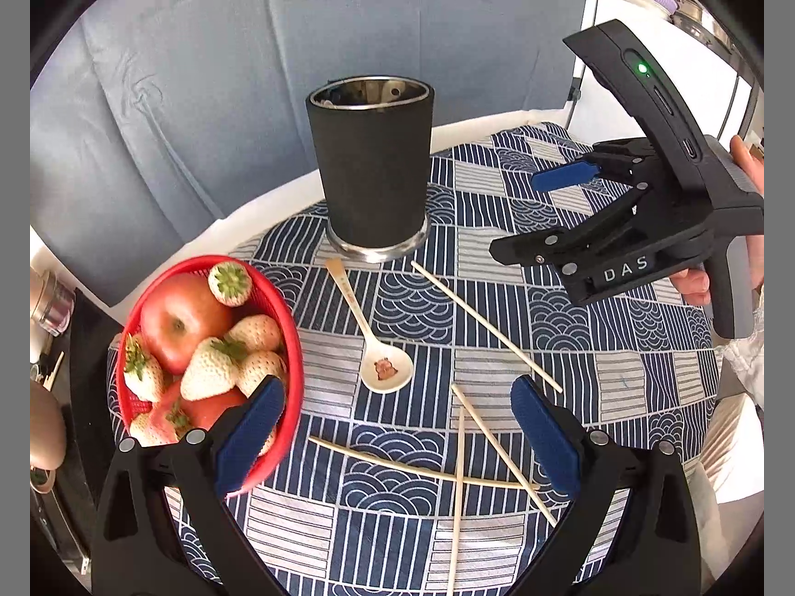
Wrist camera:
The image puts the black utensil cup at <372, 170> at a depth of 20.7 centimetres.
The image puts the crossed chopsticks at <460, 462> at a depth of 18.4 centimetres.
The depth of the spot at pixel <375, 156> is 19.6 centimetres.
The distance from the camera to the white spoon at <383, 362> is 23.3 centimetres.
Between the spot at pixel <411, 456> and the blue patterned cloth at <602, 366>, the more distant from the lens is the blue patterned cloth at <602, 366>.
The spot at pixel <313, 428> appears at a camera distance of 20.5 centimetres.
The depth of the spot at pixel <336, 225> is 28.2 centimetres.
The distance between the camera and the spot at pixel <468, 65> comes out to 35.7 centimetres.
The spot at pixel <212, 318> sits 15.9 centimetres from the camera.
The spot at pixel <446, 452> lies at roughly 19.4 centimetres from the camera.
